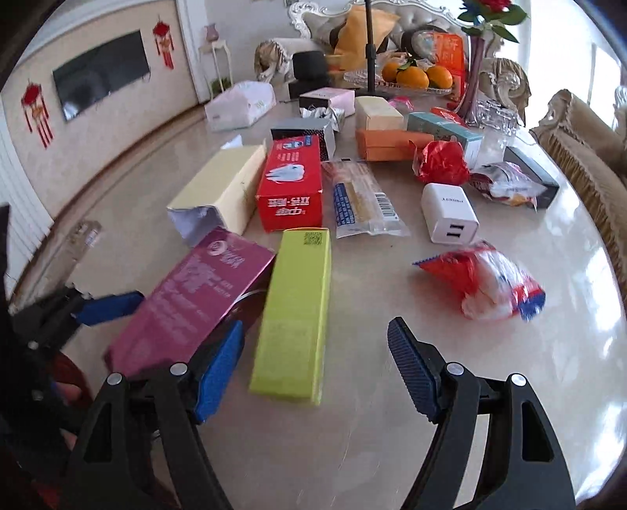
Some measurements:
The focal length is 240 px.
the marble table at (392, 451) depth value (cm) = 8.3
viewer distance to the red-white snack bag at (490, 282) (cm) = 9.7
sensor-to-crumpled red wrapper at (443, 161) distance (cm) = 17.4
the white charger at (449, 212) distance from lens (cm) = 14.7
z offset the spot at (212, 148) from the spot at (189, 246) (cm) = 14.0
